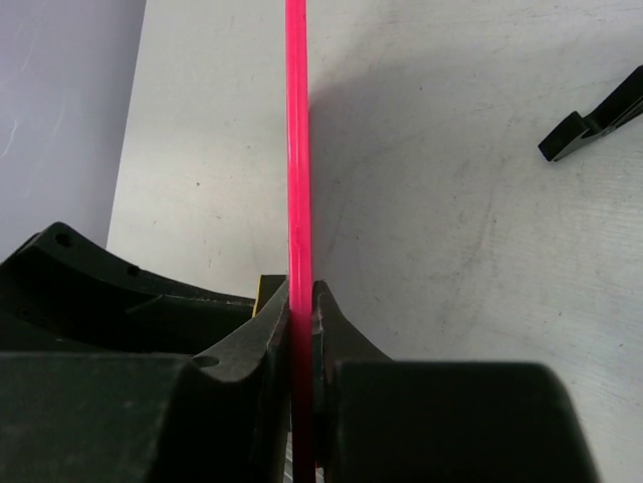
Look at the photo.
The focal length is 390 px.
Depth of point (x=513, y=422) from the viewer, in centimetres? 3.5
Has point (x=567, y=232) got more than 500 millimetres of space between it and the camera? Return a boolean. False
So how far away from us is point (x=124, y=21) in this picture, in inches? 26.3
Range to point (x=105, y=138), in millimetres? 696
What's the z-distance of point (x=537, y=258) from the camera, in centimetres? 26.0
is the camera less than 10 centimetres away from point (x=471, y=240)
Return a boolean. False
